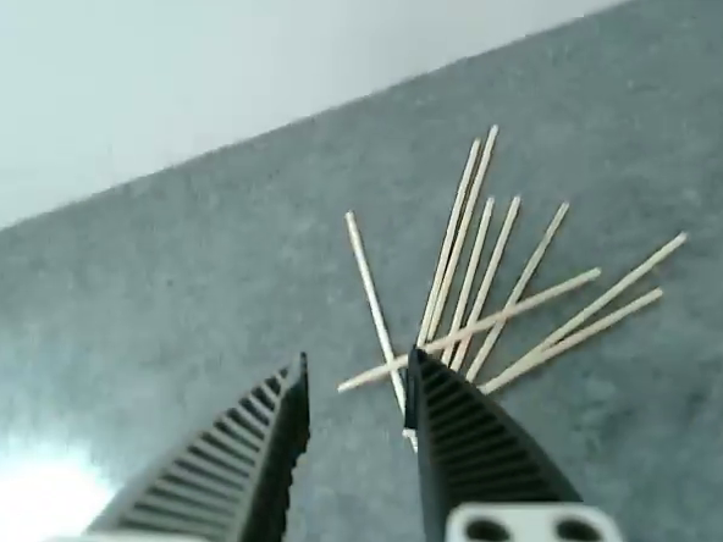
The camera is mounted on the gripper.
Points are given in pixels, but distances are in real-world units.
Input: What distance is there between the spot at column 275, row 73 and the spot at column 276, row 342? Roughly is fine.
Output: 214 mm
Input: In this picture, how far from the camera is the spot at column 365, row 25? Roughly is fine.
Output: 424 mm
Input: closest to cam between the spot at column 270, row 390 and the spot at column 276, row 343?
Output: the spot at column 270, row 390
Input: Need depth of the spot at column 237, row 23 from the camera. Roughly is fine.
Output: 414 mm
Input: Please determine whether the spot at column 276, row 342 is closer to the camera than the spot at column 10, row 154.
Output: yep
